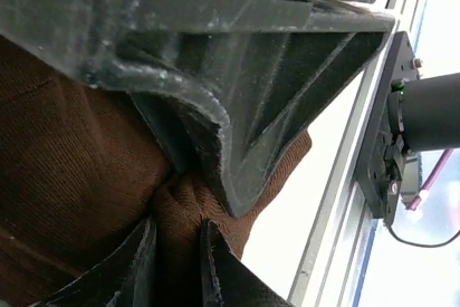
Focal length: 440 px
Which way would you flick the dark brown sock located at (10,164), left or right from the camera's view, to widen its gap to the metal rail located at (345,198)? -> Left.
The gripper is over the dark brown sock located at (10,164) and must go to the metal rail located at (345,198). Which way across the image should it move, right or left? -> Right.
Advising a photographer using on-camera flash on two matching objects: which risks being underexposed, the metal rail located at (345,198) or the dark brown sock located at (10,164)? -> The metal rail.
